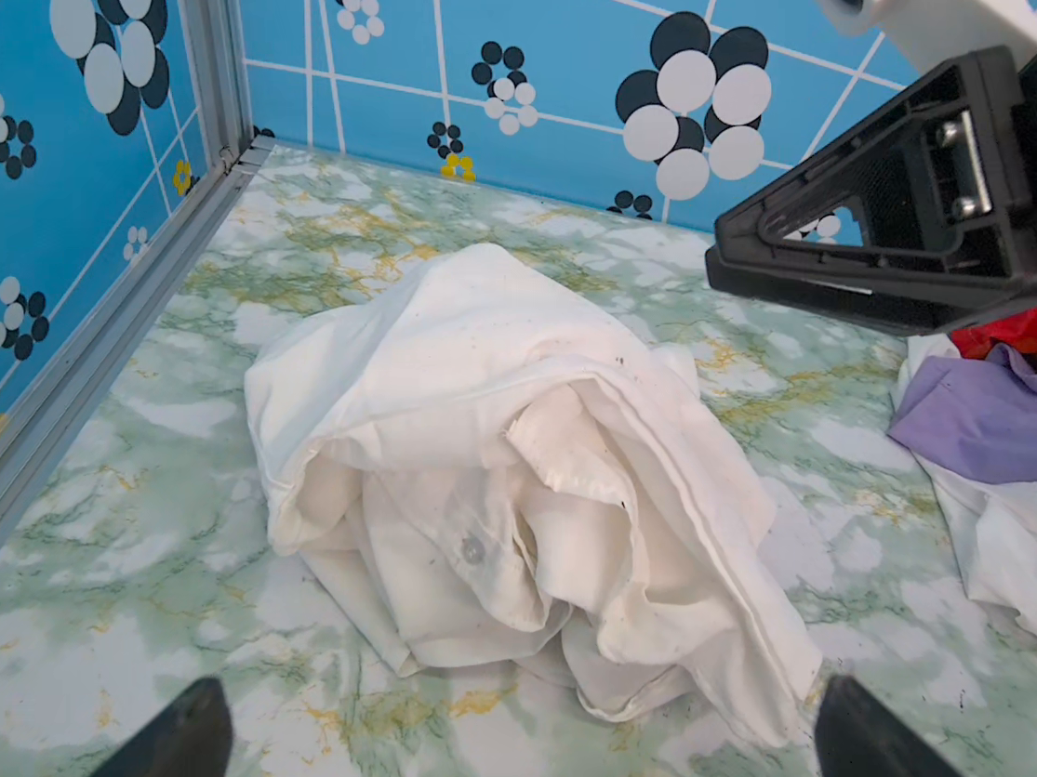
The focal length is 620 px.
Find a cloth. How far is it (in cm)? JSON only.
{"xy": [521, 504], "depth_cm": 26.8}
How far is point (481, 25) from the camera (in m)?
0.579
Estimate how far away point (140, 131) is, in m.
0.518
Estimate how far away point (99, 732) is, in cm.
28.7
